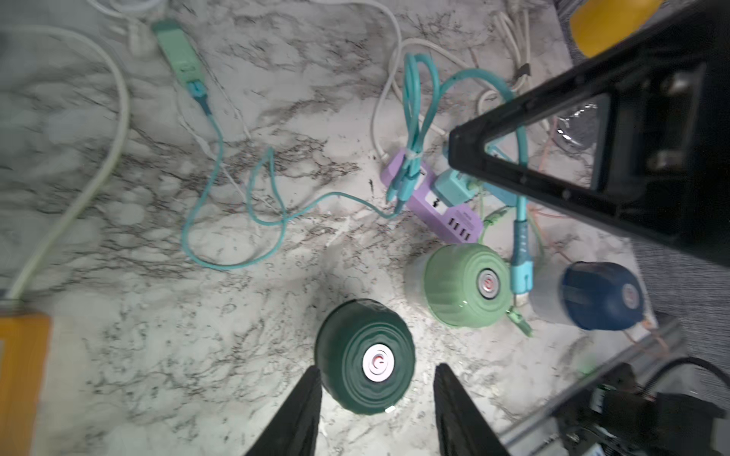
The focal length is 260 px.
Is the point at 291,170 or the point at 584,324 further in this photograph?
the point at 584,324

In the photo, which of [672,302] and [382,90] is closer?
[382,90]

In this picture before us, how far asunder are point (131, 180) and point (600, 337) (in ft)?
2.386

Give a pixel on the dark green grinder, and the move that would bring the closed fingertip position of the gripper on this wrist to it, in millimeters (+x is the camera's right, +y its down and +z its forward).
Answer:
(365,361), offset (-6, 43, 103)

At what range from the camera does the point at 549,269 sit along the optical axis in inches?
15.19

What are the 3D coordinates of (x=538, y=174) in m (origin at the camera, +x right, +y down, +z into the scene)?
(0.059, -0.019, 0.091)

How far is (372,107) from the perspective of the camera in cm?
36.5

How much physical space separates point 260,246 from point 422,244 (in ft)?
0.689

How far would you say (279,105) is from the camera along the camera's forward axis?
31.7 centimetres

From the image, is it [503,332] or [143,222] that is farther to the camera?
[503,332]

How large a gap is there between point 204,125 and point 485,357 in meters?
0.460

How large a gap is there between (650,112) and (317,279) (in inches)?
11.20

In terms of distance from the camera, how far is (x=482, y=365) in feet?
1.206

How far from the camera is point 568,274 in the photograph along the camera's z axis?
0.356 metres

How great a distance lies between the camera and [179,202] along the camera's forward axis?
0.870ft

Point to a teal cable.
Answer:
(414, 118)

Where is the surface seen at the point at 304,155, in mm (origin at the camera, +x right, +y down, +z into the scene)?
(-85, -90, 319)

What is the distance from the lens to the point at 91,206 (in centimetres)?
24.0

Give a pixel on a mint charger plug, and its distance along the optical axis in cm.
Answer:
[179,56], 26.6 cm

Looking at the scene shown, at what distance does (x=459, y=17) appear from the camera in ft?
1.501
